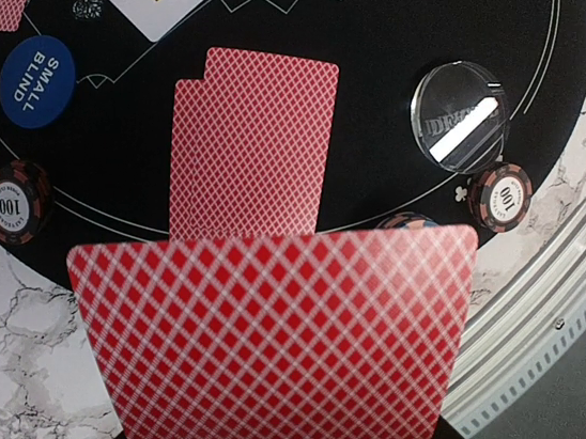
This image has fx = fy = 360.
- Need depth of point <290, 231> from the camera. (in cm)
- Approximately 18.2 cm.
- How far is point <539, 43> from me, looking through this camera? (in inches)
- Approximately 6.8 in.
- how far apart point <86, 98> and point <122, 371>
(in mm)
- Approximately 150 mm.
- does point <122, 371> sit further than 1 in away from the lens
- Yes.
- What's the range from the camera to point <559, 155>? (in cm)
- Approximately 19.3 cm.
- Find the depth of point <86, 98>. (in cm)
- Approximately 15.1 cm.
